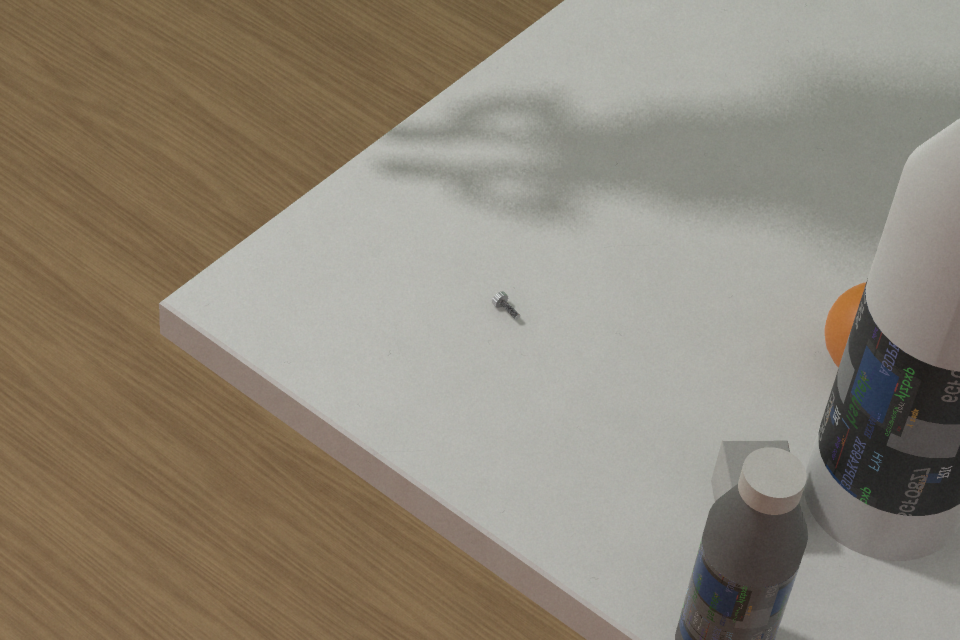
(1) Estimate the camera's range to the bolt at [503, 303]. (in meters) Use a full sentence.
Solution: The photo places the bolt at [503, 303] at a depth of 1.250 metres.
(2) From the camera's point of view, is the bottle at [748, 553] more than 0.4 metres away?
Solution: yes
(3) Camera-to-point [945, 431] range in meters? Use a full sentence.
Solution: By my estimate, point [945, 431] is 1.076 metres from the camera.
(4) Please tell me the depth of point [569, 279] as seen from the camera. (in meters) Use a full sentence.
Solution: Looking through the camera, point [569, 279] is about 1.276 metres away.
(5) What depth would a depth sensor at the camera report for point [705, 124] in meters? Use a full sentence.
Solution: The camera sees point [705, 124] at a depth of 1.379 metres.
(6) If I'm looking through this camera, how far away is point [921, 375] in meters? Use a full sentence.
Solution: From the lens, point [921, 375] is about 1.052 metres away.
(7) How far does point [844, 526] sit from the bottle at [748, 553] in meters? Use a full sentence.
Solution: In the real scene, the bottle at [748, 553] and point [844, 526] are separated by 0.149 metres, point to point.
